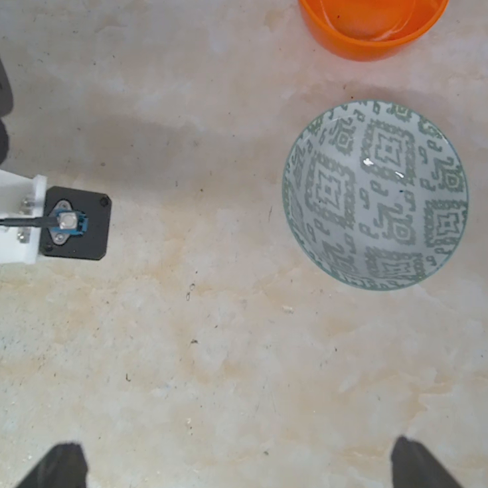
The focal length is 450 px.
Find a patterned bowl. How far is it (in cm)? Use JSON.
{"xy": [374, 175], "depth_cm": 31.3}
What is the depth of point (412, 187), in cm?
30.6
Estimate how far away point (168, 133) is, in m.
0.344
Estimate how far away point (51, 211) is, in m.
0.209
